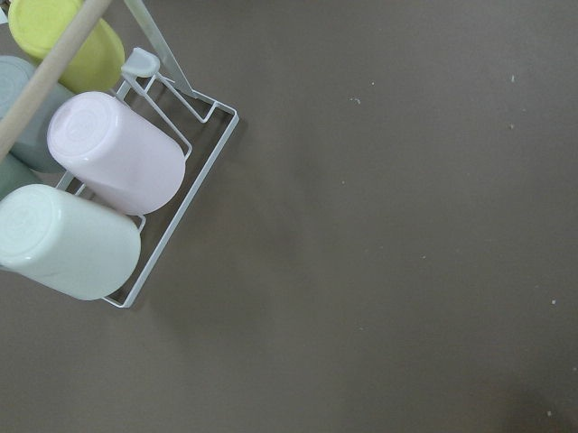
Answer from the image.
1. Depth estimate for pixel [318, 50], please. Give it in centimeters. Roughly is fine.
43
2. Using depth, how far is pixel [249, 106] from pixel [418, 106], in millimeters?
165
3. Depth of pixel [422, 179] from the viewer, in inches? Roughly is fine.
15
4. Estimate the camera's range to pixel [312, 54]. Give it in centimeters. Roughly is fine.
43
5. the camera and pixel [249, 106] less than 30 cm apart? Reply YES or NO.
NO
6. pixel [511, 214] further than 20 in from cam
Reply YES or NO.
NO
